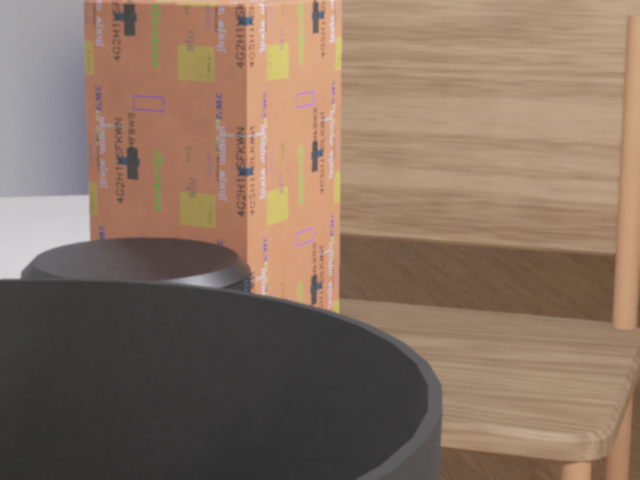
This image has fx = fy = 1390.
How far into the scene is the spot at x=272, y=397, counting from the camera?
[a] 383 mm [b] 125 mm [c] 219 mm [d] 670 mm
[a]
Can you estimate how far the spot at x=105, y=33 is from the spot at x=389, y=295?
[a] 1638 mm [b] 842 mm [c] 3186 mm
[c]
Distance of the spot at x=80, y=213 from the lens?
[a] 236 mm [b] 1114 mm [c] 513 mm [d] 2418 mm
[b]
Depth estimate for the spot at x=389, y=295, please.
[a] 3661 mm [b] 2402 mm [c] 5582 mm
[a]
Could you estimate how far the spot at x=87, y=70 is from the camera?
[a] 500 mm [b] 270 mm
[a]
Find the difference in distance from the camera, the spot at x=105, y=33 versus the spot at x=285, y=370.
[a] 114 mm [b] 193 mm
[a]
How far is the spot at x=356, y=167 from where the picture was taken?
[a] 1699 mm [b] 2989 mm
[a]
